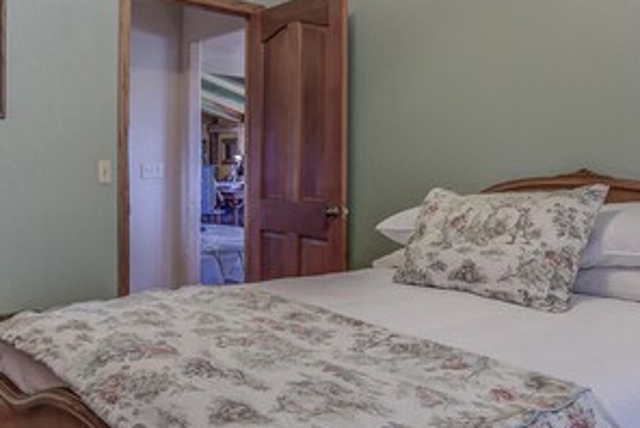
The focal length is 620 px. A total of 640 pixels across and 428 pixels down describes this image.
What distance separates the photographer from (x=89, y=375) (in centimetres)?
127

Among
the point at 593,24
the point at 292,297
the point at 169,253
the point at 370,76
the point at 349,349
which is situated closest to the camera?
the point at 349,349

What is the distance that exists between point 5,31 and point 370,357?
7.56 ft

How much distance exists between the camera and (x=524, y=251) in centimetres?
199

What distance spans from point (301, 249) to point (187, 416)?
2.28 m

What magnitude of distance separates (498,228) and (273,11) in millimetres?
1981

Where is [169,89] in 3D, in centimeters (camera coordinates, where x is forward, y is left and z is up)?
(451, 111, 92)

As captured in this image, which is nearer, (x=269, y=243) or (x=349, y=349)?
(x=349, y=349)

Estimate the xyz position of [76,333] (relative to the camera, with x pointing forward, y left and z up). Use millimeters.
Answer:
(1494, 581, -283)

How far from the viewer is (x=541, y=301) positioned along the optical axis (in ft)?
6.21

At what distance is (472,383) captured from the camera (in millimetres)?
1225

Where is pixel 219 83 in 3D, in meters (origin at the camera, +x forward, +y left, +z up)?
(7.23, 1.19, 1.55)

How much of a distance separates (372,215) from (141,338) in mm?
2040

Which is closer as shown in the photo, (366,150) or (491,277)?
(491,277)

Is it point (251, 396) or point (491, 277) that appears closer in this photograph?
point (251, 396)

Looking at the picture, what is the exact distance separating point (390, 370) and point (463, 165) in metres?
1.78

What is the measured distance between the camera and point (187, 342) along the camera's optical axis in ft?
4.77

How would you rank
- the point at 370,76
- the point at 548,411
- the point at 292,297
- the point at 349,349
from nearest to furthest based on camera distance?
the point at 548,411
the point at 349,349
the point at 292,297
the point at 370,76

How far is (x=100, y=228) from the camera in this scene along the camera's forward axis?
3089mm

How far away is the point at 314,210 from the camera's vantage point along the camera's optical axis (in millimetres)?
3210

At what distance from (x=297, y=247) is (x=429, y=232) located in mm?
1215

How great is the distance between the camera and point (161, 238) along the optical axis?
4526 mm

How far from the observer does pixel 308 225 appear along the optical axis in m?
3.26
